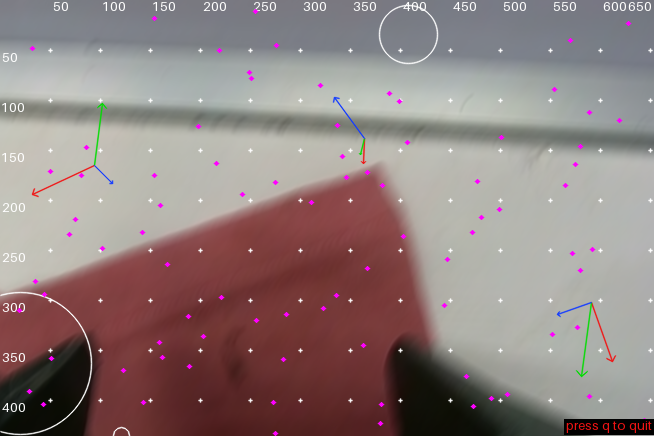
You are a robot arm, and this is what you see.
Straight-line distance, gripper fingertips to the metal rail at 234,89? 8.4cm
